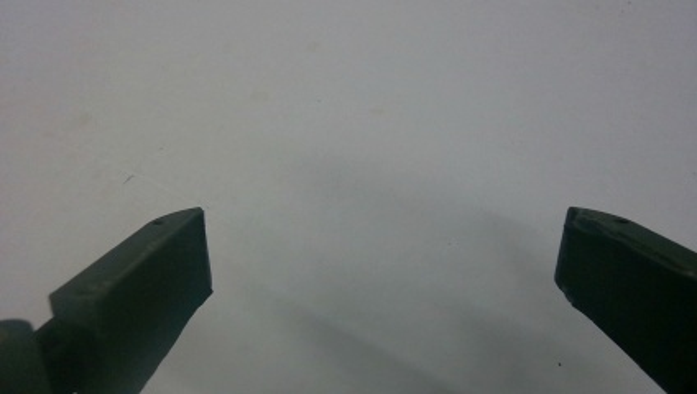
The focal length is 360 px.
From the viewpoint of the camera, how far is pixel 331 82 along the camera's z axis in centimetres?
18.0

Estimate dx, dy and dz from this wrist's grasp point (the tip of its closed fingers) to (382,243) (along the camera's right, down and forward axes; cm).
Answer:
(0.4, 1.1, 2.1)

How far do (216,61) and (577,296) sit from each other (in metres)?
0.195

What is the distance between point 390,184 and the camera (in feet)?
0.480

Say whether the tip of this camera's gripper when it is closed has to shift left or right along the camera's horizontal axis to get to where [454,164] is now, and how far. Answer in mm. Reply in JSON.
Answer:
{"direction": "right", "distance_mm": 36}

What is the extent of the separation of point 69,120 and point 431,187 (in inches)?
7.18

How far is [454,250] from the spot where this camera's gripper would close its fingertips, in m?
0.037

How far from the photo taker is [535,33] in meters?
0.187

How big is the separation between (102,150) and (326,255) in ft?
0.400

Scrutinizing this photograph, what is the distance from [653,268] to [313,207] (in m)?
0.106

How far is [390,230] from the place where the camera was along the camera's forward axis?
0.136 metres

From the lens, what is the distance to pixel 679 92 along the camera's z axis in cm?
15.9

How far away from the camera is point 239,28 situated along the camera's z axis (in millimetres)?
210

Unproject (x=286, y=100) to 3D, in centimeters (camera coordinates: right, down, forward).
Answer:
(-3.0, -4.7, 17.5)

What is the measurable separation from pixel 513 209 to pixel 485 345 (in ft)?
0.172

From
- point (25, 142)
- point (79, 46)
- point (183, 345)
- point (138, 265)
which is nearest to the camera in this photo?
point (138, 265)

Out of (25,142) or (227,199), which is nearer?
(227,199)

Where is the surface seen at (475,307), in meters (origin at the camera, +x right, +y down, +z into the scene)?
(0.043, 0.037, 0.119)

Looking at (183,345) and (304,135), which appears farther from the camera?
(304,135)

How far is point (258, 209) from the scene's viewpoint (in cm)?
14.5

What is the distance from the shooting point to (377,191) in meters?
0.145

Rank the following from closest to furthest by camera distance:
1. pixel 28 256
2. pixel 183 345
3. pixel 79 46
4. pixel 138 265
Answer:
1. pixel 138 265
2. pixel 183 345
3. pixel 28 256
4. pixel 79 46

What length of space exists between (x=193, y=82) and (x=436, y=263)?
15.3 centimetres

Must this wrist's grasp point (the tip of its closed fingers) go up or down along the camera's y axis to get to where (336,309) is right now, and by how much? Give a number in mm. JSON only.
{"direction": "down", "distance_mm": 32}

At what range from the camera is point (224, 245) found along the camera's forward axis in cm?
13.8

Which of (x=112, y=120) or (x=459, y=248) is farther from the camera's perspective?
(x=112, y=120)

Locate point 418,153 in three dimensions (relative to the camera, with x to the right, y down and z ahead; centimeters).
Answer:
(3.0, -1.8, 15.3)
